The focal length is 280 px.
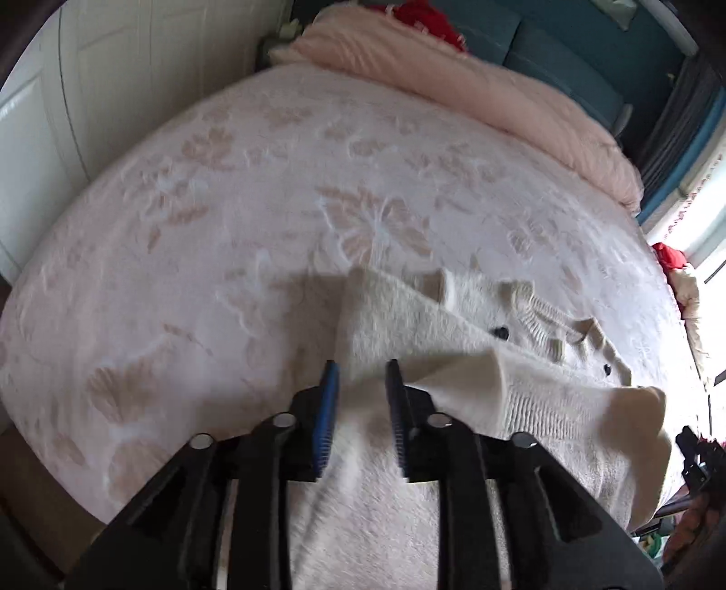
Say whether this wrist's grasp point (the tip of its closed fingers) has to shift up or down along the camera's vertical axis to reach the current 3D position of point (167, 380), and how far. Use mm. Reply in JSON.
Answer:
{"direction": "down", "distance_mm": 27}

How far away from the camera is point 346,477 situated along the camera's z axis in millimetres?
151

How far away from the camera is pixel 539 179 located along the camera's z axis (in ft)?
1.85

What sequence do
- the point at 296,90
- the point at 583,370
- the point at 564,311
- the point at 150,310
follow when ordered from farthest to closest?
the point at 296,90 → the point at 564,311 → the point at 583,370 → the point at 150,310

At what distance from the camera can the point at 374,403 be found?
17.7cm

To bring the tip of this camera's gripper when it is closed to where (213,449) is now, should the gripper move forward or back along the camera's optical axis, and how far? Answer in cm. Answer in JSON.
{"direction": "back", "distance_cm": 7.0}

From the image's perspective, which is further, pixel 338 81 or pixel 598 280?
pixel 338 81

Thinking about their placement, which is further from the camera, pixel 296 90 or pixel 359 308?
pixel 296 90

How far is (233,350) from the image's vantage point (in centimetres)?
18.9

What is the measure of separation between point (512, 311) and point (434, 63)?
0.78m

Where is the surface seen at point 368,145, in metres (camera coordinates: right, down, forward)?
(0.009, -0.238, 0.399)

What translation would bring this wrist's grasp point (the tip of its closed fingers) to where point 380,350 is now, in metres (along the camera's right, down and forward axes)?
(0.013, 0.004, 0.064)

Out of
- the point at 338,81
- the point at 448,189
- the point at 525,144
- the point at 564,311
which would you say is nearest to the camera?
the point at 564,311

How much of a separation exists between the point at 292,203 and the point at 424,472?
28.0 cm

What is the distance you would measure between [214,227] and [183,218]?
0.04m

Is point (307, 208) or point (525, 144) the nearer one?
point (307, 208)

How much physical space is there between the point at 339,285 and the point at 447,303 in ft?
0.32

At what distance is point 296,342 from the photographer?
20.7 centimetres

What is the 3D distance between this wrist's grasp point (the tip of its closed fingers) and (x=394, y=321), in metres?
0.08

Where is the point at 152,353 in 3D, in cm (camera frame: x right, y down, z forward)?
(-15.9, 4.4, 16.5)

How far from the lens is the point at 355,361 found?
18.8cm

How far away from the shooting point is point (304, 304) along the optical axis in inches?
8.91

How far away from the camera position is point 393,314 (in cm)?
20.6

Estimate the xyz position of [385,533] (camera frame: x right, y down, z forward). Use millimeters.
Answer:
(15, 158, 135)

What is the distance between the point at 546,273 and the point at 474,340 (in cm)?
24.1

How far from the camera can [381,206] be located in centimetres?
32.2

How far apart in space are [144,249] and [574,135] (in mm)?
1332
